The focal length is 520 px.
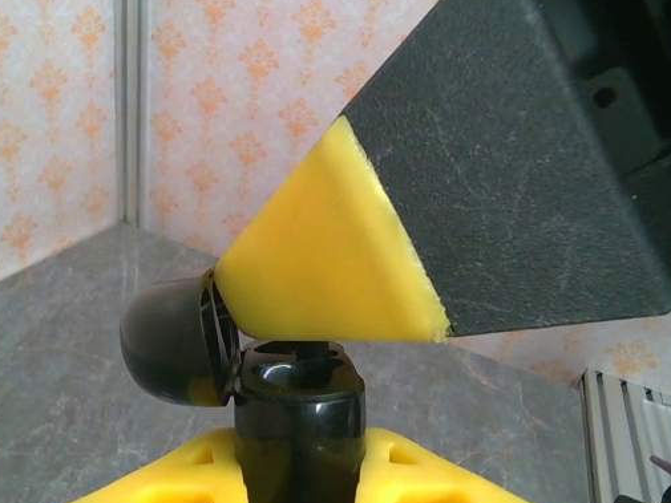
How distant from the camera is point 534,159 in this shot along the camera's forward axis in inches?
2.78

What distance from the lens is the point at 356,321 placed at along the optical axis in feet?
0.257

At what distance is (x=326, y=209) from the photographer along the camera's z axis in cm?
7.5

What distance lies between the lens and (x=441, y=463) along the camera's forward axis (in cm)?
7.5

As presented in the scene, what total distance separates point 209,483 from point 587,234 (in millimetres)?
60

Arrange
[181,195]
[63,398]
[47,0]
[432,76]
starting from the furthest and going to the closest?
[181,195] > [47,0] > [63,398] > [432,76]

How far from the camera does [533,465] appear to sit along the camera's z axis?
53.4 centimetres

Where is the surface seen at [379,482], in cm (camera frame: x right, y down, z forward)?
(0.6, 3.1, 6.9)

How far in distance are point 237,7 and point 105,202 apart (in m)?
0.362

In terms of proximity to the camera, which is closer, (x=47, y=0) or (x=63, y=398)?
(x=63, y=398)

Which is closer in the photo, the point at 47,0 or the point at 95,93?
the point at 47,0

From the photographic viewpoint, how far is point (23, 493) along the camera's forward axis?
1.279 ft

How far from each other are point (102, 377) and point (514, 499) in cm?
53.1

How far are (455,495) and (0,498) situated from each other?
45.1cm

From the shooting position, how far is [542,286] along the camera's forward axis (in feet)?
0.239

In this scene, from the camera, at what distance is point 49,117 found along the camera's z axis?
0.660m

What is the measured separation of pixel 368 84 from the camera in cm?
7.1

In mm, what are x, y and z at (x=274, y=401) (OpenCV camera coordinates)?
(-8, 20, 70)

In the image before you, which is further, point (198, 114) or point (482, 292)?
point (198, 114)

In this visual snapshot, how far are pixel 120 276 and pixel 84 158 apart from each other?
19.5cm

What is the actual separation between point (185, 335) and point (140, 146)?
2.616 feet

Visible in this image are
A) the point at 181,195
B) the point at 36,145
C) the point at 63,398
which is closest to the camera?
the point at 63,398

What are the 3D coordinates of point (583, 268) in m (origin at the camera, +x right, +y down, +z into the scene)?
(0.033, 0.002, 0.073)
